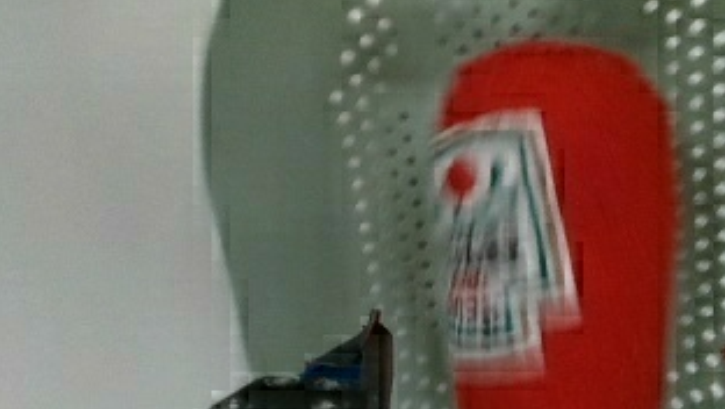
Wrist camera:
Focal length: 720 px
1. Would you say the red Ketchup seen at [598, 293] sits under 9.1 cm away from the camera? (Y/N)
N
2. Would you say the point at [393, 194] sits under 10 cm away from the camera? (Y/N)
N
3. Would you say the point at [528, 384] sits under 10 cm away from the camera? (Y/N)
N
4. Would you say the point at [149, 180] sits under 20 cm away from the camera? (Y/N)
N
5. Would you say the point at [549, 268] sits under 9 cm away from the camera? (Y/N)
N
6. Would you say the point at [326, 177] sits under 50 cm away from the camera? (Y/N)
Y
